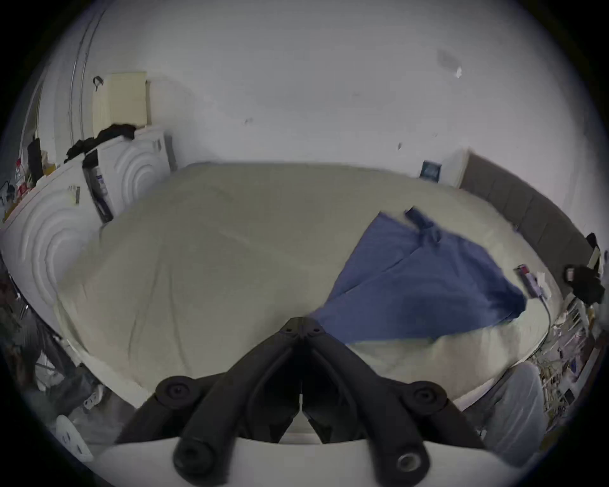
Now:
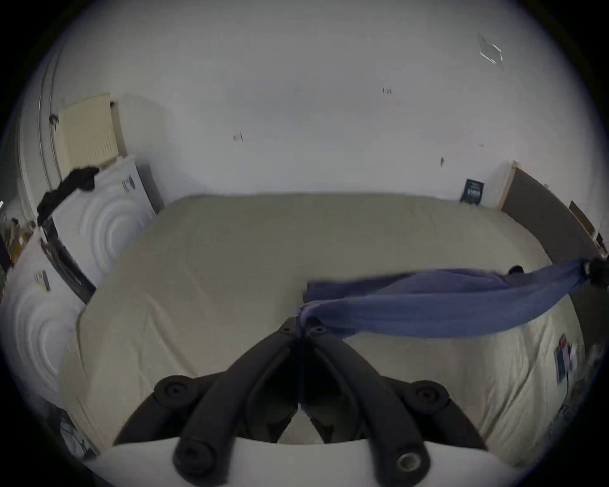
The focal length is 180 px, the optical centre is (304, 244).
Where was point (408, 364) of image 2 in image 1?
[373, 219]
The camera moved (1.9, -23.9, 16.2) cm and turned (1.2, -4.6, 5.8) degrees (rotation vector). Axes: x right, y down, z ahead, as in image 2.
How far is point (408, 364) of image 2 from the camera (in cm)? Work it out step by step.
In image 1: (373, 219)
Lens distortion: too large to triangulate
Estimated depth: about 19.8 cm
